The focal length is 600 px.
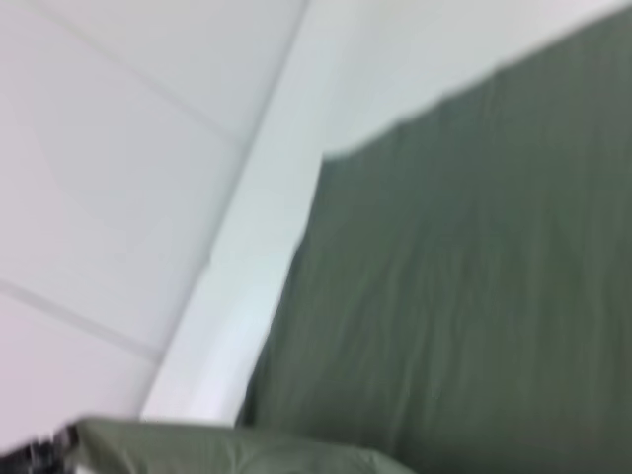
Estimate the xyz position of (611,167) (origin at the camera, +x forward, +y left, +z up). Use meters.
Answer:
(0.389, -0.187, 0.046)

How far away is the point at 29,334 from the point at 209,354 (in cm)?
26.8

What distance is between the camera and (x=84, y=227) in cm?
90.0

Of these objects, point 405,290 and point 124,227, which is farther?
point 124,227

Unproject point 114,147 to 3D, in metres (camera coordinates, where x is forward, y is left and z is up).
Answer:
(0.939, 0.324, 0.142)

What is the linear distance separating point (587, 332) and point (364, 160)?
0.372 m

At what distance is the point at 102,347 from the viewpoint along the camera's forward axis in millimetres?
892

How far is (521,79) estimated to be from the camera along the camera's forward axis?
0.510 m

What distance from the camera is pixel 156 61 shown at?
3.271 ft

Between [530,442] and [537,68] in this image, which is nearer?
[530,442]

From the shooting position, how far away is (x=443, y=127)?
57.4 centimetres

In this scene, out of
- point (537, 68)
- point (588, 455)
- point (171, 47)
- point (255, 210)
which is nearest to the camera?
point (588, 455)

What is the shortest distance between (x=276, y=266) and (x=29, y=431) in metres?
0.419

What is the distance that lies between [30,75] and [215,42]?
321mm

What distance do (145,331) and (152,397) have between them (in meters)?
0.110

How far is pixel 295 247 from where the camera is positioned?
2.361ft

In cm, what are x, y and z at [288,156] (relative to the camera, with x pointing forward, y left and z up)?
(88.4, 4.9, 12.2)

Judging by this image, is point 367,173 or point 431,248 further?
point 367,173

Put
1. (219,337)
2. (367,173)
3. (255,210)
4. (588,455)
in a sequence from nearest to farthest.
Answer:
1. (588,455)
2. (367,173)
3. (219,337)
4. (255,210)

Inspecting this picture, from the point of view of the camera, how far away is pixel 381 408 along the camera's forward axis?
0.457 meters

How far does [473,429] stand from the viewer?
1.245 ft

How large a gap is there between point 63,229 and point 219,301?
26.0 cm

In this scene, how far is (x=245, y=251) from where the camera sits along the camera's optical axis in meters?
0.850
